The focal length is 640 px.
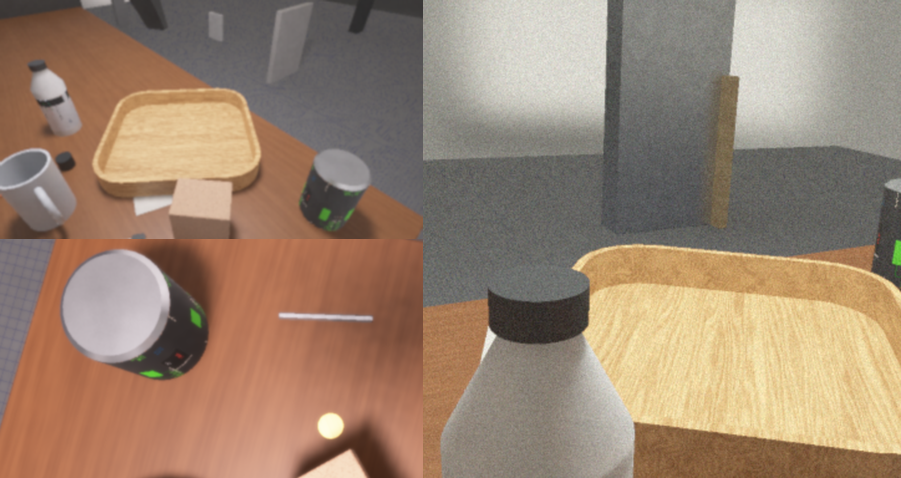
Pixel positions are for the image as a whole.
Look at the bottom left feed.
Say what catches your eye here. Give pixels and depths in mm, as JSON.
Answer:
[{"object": "coin", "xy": [330, 426], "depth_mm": 476}, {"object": "can", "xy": [133, 316], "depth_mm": 409}]

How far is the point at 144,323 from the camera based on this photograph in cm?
40.6

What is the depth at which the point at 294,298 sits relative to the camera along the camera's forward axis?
0.498 metres

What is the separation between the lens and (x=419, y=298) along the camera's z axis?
1.560 ft

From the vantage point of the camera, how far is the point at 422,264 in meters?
0.478

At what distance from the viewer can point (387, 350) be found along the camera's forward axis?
47.6 centimetres
